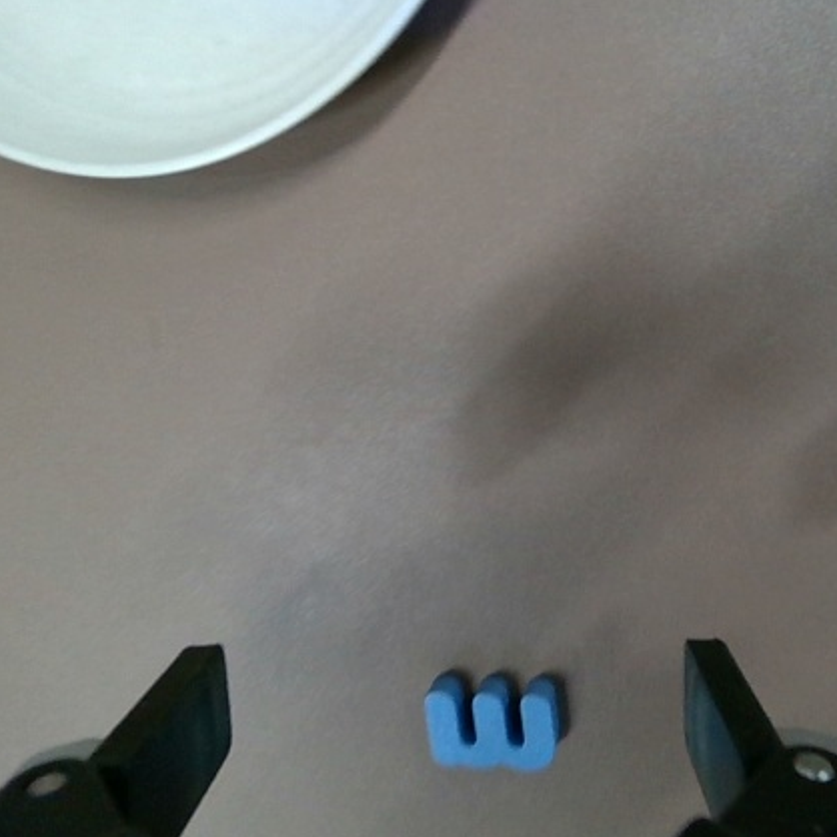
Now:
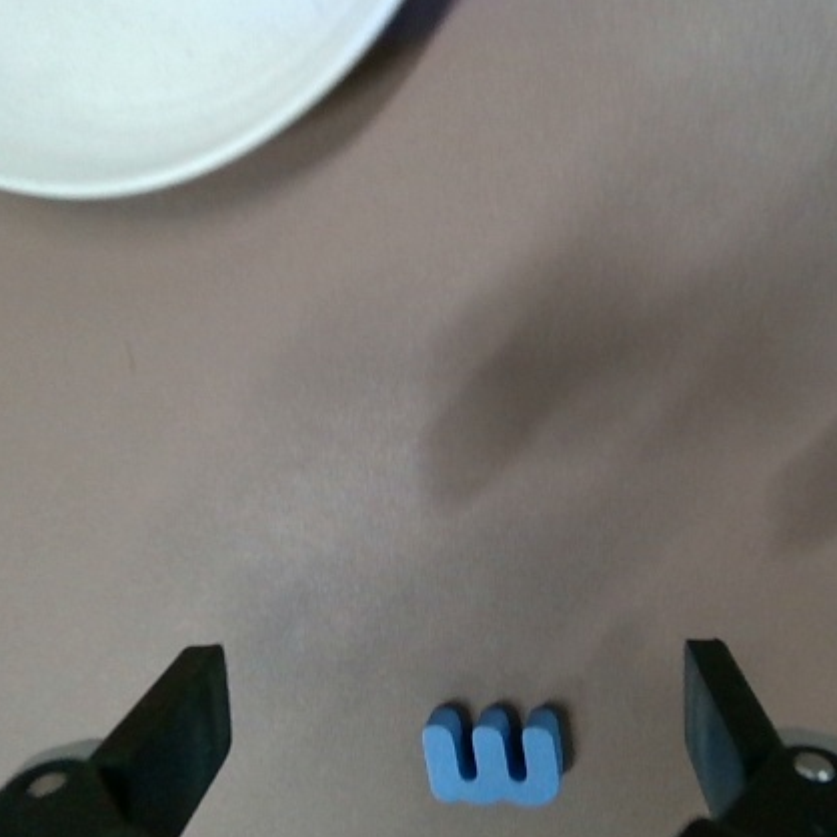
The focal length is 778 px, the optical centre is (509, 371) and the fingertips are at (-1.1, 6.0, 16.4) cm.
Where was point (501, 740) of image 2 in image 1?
[501, 708]
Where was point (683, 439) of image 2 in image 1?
[685, 425]
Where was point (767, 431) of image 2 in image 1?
[766, 420]
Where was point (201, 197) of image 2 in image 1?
[226, 179]
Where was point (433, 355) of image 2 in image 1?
[445, 337]
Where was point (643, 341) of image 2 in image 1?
[648, 330]
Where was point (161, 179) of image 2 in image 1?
[189, 162]
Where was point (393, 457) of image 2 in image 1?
[404, 435]
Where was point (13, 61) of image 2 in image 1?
[48, 45]
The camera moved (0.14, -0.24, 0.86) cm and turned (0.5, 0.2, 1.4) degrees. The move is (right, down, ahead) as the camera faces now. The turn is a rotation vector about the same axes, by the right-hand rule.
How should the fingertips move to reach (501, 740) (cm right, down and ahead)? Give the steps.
In image 1: (501, 708)
Lens distortion: small
With the camera's turn undone = (501, 708) rotated by (-0.5, -0.2, -1.4) degrees = (507, 716)
Disparity in y = 716 - 740 = -24 px
Pixels from centre = 716 - 371 = 345 px
Depth = (focal length * move down - pixels from centre * move ahead) / disparity = (778 * (-0.24) - 345 * 0.86) / (-24) = (-186.72 - 296.7) / (-24) = -483.42 / (-24) = 20.1 cm
Right of the camera = (x - centre x) * depth / focal length = (501 - 509) * 20.1 / 778 = -0.2 cm
Down from the camera = (y - centre y) * depth / focal length = (740 - 371) * 20.1 / 778 = 9.5 cm
Offset = (right, down, depth) - fingertips = (-0.2, 9.5, 20.1) - (-1.1, 6.0, 16.4) = (0.9, 3.5, 3.7) cm
Between the fingers? no
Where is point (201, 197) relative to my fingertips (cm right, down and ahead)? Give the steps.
In image 1: (226, 179)
Lens distortion: small
With the camera's turn undone = (226, 179) rotated by (-0.5, -0.2, -1.4) degrees = (219, 193)
Disparity in x = 219 - 201 = 18 px
Pixels from centre = 219 - 509 = -290 px
Depth = (focal length * move right - pixels from centre * move ahead) / disparity = (778 * 0.14 - (-290) * 0.86) / 18 = (108.92 - (-249.4)) / 18 = 358.32 / 18 = 19.9 cm
Right of the camera = (x - centre x) * depth / focal length = (201 - 509) * 19.9 / 778 = -7.9 cm
Down from the camera = (y - centre y) * depth / focal length = (197 - 371) * 19.9 / 778 = -4.5 cm
Offset = (right, down, depth) - fingertips = (-7.9, -4.5, 19.9) - (-1.1, 6.0, 16.4) = (-6.8, -10.5, 3.5) cm
Between the fingers? no
